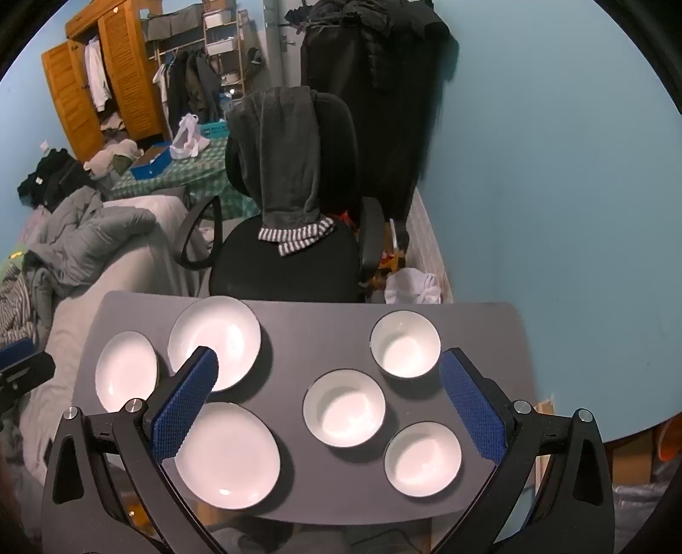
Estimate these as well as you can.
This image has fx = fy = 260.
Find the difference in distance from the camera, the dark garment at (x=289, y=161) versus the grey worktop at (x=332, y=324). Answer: about 12.5 inches
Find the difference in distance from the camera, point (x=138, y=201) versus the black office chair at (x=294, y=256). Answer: about 7.9 inches
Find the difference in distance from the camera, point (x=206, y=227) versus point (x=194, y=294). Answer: about 11.7 inches
